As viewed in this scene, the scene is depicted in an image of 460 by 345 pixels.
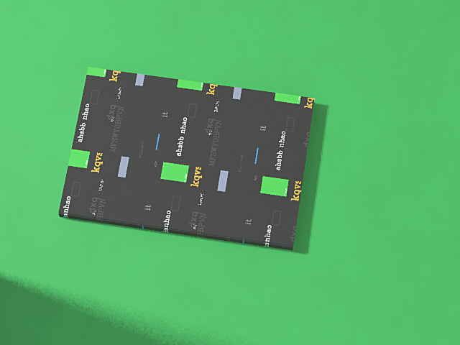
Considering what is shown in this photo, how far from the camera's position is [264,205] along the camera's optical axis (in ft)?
3.83

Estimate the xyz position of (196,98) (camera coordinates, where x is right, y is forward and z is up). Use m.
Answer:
(-0.029, 1.200, 0.063)

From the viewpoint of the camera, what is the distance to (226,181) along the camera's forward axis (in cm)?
117.4

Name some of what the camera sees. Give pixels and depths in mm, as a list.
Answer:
- book (188, 158): 1182 mm

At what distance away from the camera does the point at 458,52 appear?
122.5cm

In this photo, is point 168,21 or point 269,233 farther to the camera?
point 168,21

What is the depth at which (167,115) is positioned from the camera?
119.5cm

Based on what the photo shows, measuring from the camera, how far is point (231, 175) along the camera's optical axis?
117.6cm

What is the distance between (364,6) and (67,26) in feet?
0.86

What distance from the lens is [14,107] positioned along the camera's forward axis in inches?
47.57

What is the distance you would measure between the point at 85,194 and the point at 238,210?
0.13 metres

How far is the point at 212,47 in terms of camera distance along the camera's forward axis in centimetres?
122.7

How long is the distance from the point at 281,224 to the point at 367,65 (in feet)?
0.55

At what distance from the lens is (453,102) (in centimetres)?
120.8

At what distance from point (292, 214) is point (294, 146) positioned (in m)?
0.06

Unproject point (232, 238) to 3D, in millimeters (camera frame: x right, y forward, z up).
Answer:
(2, 1158, -54)
